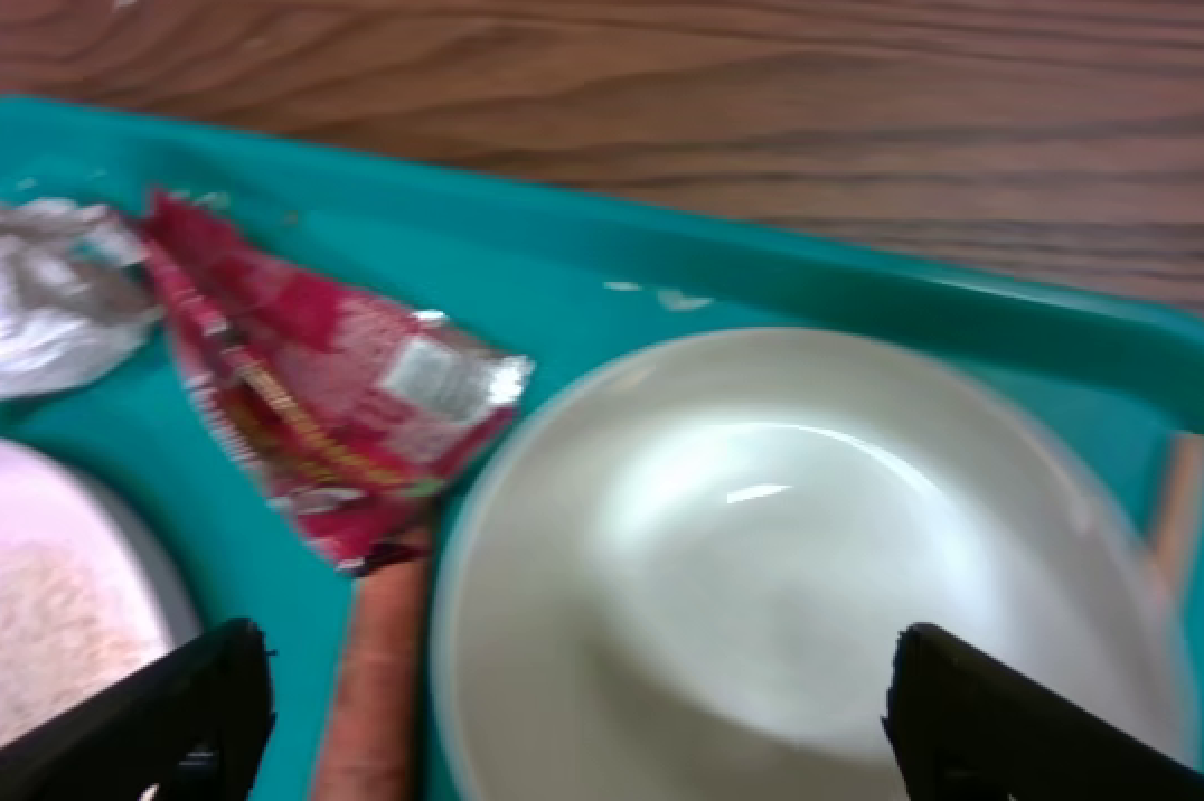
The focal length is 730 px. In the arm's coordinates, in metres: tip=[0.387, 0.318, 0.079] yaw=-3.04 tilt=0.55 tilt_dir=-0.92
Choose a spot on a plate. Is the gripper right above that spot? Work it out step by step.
Plate: at (775, 495)
Where the gripper would land: (684, 554)
Gap right in the picture ≈ 0.022 m
Gap up in the picture ≈ 0.014 m
Picture right, in the arm's axes = (cos(yaw), sin(yaw)) = (cos(-3.04), sin(-3.04)) = (-0.995, -0.101)
Picture up, in the arm's axes = (-sin(yaw), cos(yaw)) = (0.101, -0.995)
Move = gap right × picture right + gap up × picture up = 0.022 × (-0.995, -0.101) + 0.014 × (0.101, -0.995) = (-0.020, -0.016) m
New position = tip + move = (0.387, 0.318) + (-0.020, -0.016) = (0.367, 0.302) m
Length of the move = √((-0.020)² + (-0.016)²) = 0.026 m
Lined up (within 0.02 m)? 0.026 ≥ 0.02, so no
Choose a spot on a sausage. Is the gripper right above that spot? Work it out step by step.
Sausage: at (368, 748)
Where the gripper would land: (684, 554)
Gap right in the picture ≈ -0.073 m
Gap up in the picture ≈ -0.048 m
Picture right, in the arm's axes = (cos(yaw), sin(yaw)) = (cos(-3.04), sin(-3.04)) = (-0.995, -0.101)
Picture up, in the arm's axes = (-sin(yaw), cos(yaw)) = (0.101, -0.995)
Move = gap right × picture right + gap up × picture up = -0.073 × (-0.995, -0.101) + (-0.048) × (0.101, -0.995) = (0.068, 0.055) m
New position = tip + move = (0.387, 0.318) + (0.068, 0.055) = (0.455, 0.373) m
Length of the move = √(0.068² + 0.055²) = 0.087 m
Lined up (within 0.02 m)? 0.087 ≥ 0.02, so no
